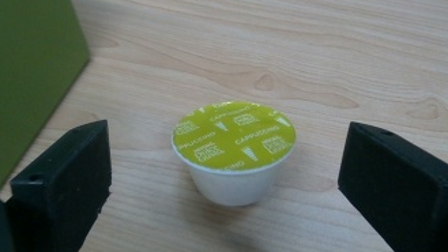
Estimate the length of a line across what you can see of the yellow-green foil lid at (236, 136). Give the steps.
Physical size: about 5.3 cm
Opposite edges: (173, 136), (294, 136)
Size in pixels = 294 - 173 = 121 px
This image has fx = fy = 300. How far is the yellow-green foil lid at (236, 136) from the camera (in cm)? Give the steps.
Depth = focal length * physical size / size in pixels = 300 * 5.3 / 121 = 13.1 cm
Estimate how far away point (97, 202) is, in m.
0.09
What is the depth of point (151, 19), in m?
0.23
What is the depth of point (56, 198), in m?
0.07
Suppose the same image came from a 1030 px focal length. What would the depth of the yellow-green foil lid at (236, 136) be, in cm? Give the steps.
Depth = focal length * physical size / size in pixels = 1030 * 5.3 / 121 = 45.1 cm
